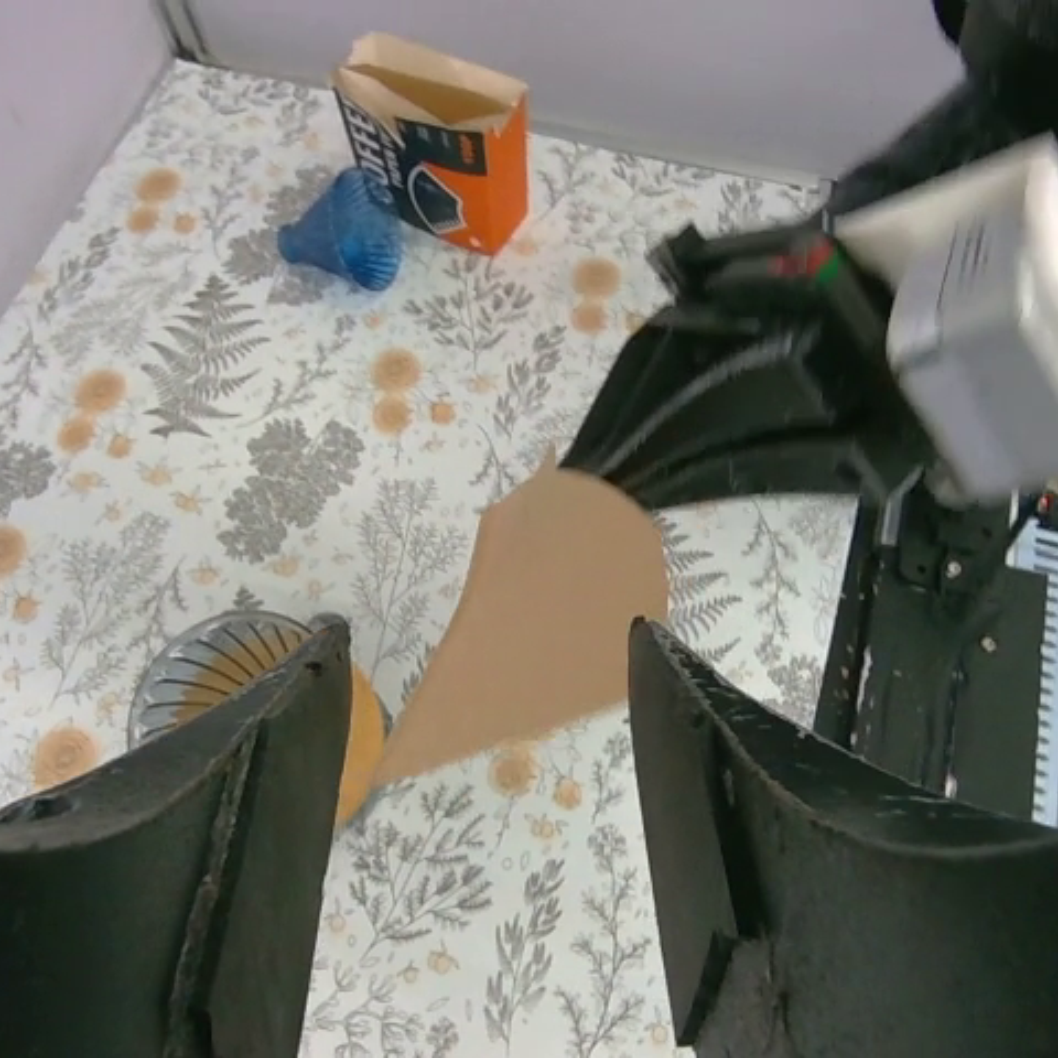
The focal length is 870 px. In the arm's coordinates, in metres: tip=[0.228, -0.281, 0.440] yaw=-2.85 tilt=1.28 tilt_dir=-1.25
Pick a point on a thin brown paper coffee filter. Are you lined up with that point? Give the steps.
Thin brown paper coffee filter: at (569, 556)
Where the gripper would land if lowered straight down: (517, 740)
Offset right in the image ≈ 0.016 m
Offset up in the image ≈ 0.055 m
Image right, in the arm's axes = (cos(yaw), sin(yaw)) = (cos(-2.85), sin(-2.85)) = (-0.958, -0.287)
Image up, in the arm's axes = (-sin(yaw), cos(yaw)) = (0.287, -0.958)
Move = offset right * image right + offset up * image up = 0.016 * (-0.958, -0.287) + 0.055 * (0.287, -0.958) = (0.000, -0.057) m
New position = tip + move = (0.228, -0.281) + (0.000, -0.057) = (0.228, -0.338) m
Distance to move = sqrt(0.000^2 + (-0.057)^2) = 0.057 m
Lined up (within 0.02 m)? 0.057 >= 0.02, so no
